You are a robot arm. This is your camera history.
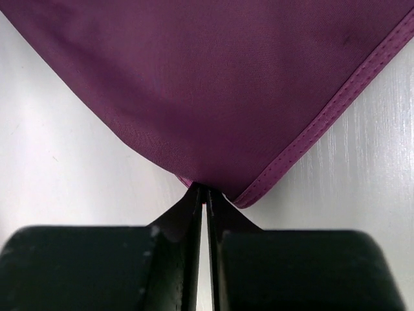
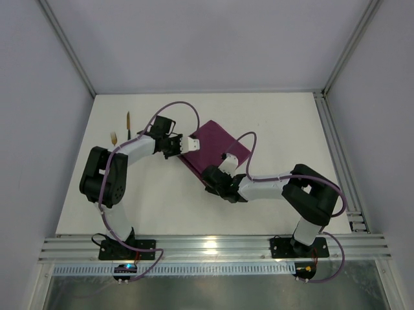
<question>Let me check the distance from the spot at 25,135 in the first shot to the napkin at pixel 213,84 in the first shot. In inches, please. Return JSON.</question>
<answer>{"result_in": 7.2}</answer>
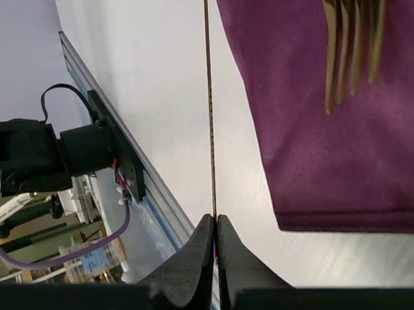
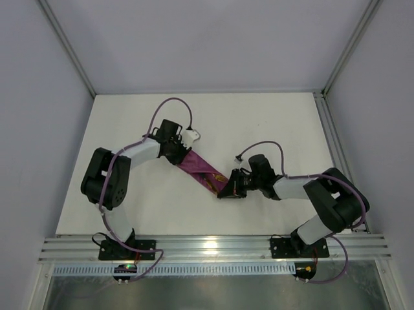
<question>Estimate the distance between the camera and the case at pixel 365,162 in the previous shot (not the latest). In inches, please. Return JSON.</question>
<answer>{"result_in": 4.2}</answer>
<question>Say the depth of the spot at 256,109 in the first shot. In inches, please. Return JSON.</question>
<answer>{"result_in": 4.9}</answer>
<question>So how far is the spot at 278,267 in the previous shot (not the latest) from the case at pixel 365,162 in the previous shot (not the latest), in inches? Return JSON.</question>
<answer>{"result_in": 4.3}</answer>
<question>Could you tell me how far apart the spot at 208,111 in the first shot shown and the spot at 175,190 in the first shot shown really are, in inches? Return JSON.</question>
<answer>{"result_in": 2.3}</answer>
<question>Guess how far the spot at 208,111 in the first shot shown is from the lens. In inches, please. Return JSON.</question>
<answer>{"result_in": 5.4}</answer>
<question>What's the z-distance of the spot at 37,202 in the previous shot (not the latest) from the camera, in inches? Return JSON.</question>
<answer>{"result_in": 56.7}</answer>
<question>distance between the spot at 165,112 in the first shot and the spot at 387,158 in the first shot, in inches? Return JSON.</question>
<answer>{"result_in": 4.4}</answer>
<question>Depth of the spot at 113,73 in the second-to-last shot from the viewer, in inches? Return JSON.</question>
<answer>{"result_in": 16.2}</answer>
